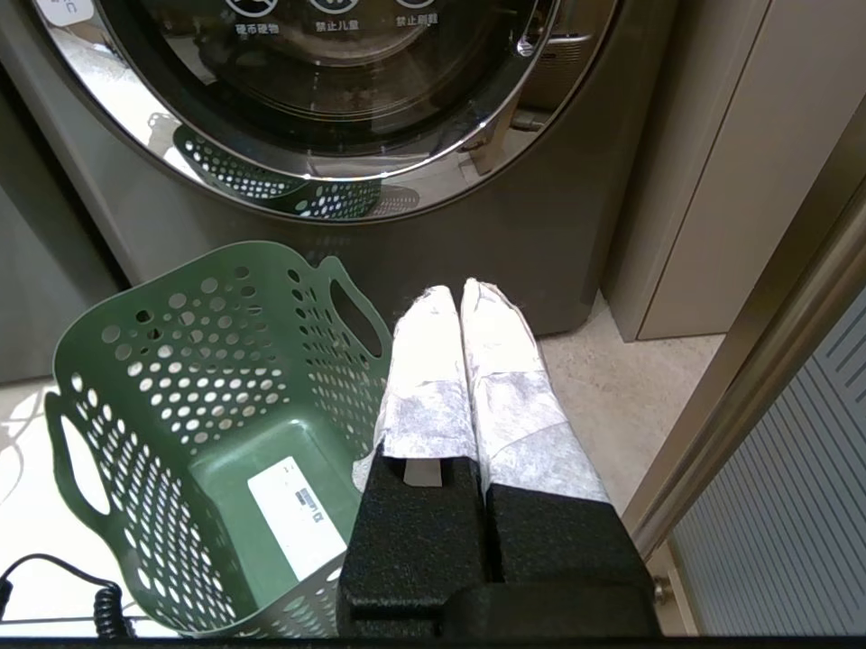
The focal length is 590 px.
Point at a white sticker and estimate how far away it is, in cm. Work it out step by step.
Location: (295, 513)
Edge pixels: (272, 531), (320, 502)
Span in pixels = sqrt((320 - 272)^2 + (531 - 502)^2) = 56 px
True span ≈ 6.8 cm
Distance = focal length * true span / span in pixels = 590 * 6.8 / 56 = 71.6 cm
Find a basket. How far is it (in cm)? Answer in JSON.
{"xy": [190, 379], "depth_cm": 71.6}
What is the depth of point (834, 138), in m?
0.622
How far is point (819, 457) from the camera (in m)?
0.361
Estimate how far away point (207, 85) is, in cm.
55.2
